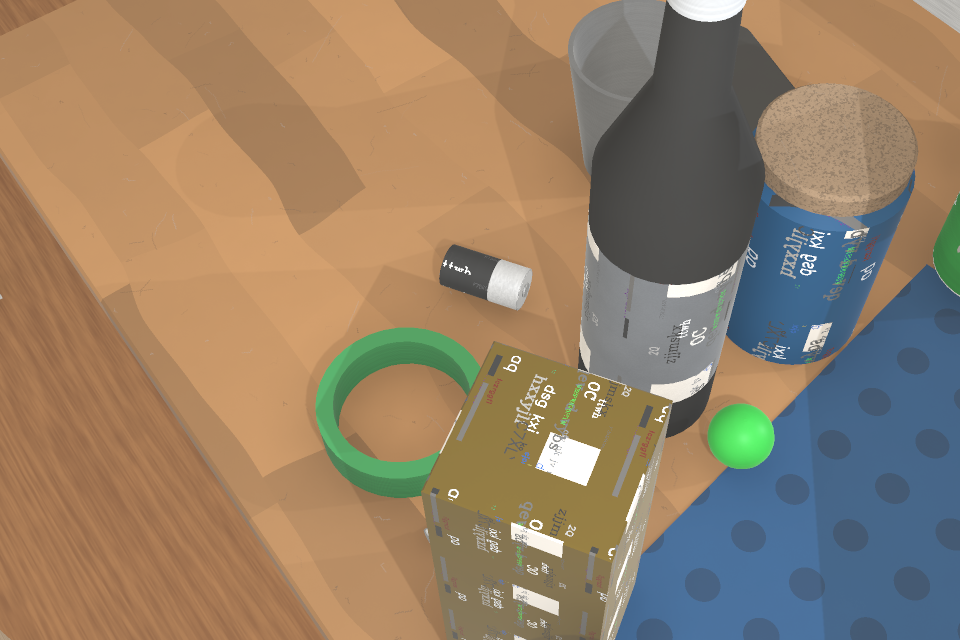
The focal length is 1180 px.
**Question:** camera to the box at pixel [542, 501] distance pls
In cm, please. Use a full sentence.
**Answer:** Judging by eye, the box at pixel [542, 501] is 42.5 centimetres from the camera.

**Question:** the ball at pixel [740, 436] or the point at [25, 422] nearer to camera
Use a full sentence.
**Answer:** Of the point at [25, 422] and the ball at pixel [740, 436], the one nearer the lens is the ball at pixel [740, 436].

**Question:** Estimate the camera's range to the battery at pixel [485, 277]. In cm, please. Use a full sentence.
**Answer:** The camera is separated from the battery at pixel [485, 277] by 68.9 centimetres.

